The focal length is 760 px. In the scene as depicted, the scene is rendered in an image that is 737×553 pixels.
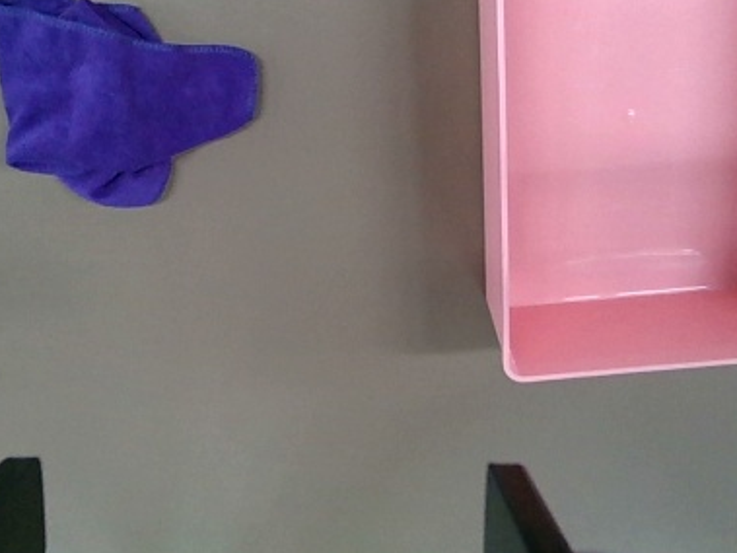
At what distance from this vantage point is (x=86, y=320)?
0.609m

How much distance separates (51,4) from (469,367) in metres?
0.432

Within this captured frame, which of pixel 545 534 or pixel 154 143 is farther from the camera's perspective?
pixel 154 143

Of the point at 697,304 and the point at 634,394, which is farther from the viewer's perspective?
the point at 634,394

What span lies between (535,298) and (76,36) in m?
0.404

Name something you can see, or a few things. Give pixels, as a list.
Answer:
- pink rectangular bin [491,143]

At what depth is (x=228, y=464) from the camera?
66.8cm

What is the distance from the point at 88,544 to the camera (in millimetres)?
691

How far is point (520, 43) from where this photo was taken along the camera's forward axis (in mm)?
546

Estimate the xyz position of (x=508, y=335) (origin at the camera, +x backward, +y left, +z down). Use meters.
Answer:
(-0.532, -0.096, 0.040)

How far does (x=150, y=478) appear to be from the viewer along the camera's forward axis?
66.8 cm

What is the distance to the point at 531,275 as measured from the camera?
2.022 ft

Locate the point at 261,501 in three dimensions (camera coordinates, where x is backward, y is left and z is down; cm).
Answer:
(-68.5, 9.6, 19.8)

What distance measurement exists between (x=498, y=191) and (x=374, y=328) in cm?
17.7

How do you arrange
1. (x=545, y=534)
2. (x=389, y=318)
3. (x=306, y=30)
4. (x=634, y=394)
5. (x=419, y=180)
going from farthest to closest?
(x=634, y=394)
(x=389, y=318)
(x=419, y=180)
(x=306, y=30)
(x=545, y=534)

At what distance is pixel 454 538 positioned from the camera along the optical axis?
0.711 metres

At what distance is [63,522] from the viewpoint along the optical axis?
68.1 centimetres

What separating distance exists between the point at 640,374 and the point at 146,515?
44.8 cm
